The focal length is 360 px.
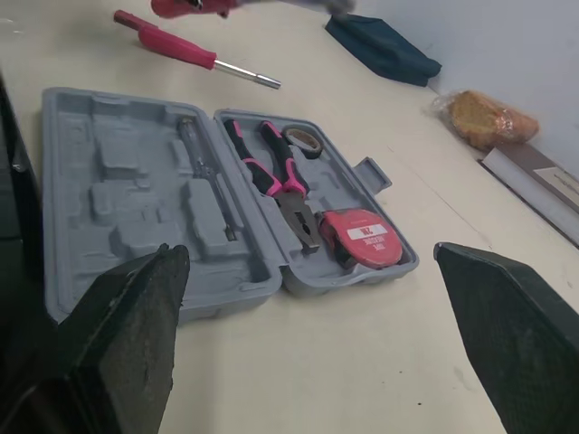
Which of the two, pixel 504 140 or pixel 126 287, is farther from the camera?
pixel 504 140

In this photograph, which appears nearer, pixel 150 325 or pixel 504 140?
pixel 150 325

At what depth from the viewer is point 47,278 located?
0.159 metres

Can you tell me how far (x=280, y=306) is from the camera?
0.232 meters

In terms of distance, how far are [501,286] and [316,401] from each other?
16.1cm

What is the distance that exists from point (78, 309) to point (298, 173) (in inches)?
10.52

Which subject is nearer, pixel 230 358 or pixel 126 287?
pixel 126 287

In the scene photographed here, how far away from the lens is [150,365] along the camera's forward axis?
0.224 feet

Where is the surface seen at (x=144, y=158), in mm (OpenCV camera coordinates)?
(-106, -45, 264)

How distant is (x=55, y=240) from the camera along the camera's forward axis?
0.572ft

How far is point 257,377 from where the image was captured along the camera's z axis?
0.198 metres

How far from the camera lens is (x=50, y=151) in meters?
0.219

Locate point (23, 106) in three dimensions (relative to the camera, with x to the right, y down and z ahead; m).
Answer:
(-0.198, -0.085, 0.267)

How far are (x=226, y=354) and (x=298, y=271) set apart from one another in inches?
2.65

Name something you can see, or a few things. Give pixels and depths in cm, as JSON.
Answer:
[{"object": "pink screwdriver", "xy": [185, 51], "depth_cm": 42.2}, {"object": "black tape roll", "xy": [304, 136], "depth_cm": 38.2}]

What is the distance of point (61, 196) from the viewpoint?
0.201 m

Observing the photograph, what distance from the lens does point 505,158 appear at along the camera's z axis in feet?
1.921

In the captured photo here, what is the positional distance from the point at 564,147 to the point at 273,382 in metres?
0.753
